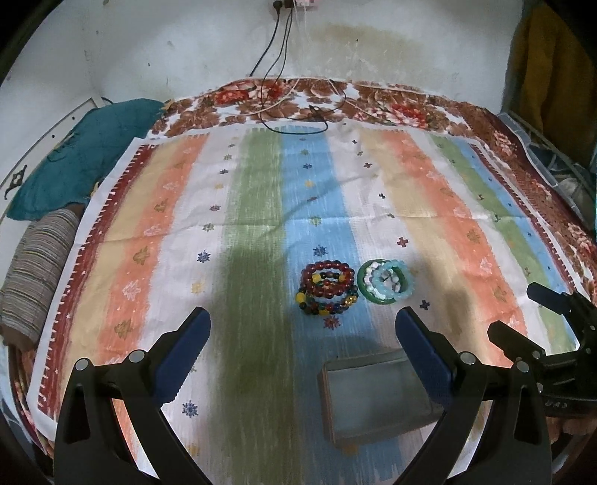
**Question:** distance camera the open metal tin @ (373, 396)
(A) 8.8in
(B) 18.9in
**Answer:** (A)

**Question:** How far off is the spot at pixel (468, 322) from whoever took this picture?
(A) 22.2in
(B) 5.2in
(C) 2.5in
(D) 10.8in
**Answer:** (D)

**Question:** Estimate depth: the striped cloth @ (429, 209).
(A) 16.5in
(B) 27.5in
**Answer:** (A)

